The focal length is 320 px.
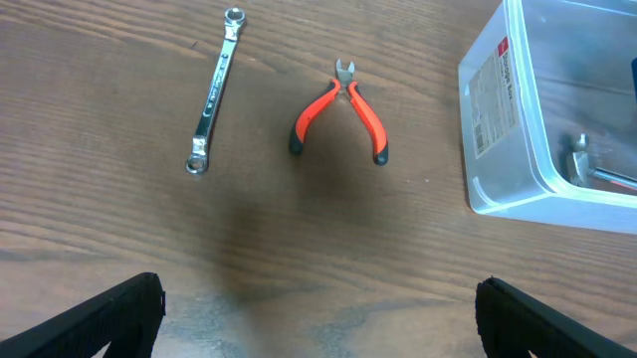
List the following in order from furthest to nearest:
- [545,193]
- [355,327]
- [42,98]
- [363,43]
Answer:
[363,43]
[42,98]
[355,327]
[545,193]

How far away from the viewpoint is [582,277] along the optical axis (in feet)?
0.905

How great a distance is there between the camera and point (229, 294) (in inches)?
8.99

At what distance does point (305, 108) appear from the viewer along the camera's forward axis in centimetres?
29.0

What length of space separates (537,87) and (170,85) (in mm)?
366

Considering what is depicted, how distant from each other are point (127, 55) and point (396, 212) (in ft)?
0.885

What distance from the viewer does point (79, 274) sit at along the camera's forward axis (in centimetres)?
21.8

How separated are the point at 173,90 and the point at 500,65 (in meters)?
0.257

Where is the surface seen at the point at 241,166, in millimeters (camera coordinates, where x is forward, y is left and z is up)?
(262, 64, 10)

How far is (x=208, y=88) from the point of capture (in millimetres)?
282

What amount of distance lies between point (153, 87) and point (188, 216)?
12.0 centimetres

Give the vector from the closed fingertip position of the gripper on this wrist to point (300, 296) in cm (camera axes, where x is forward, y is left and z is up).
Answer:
(14.0, 1.4, -5.2)

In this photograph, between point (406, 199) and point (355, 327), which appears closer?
point (355, 327)

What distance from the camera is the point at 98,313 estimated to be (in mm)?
70

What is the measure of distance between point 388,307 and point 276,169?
0.139m

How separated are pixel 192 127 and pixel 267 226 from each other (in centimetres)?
10.4

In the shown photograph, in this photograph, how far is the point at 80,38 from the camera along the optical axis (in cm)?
27.9

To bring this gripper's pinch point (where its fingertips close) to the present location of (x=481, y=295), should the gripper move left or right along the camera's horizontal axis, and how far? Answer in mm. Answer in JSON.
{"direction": "right", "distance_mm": 47}

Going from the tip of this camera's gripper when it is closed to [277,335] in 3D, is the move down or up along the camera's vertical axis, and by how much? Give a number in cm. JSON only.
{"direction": "down", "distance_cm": 7.5}

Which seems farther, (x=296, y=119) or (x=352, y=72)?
(x=352, y=72)

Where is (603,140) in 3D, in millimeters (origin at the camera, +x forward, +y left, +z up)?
(329, -291, 40)

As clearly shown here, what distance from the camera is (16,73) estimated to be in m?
0.260

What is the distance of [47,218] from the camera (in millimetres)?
227

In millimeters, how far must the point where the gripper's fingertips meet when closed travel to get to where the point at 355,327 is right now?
159

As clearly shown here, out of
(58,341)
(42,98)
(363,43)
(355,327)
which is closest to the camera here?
(58,341)

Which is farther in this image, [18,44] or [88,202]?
[18,44]

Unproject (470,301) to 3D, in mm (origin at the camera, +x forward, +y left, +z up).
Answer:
(254, -118, -97)
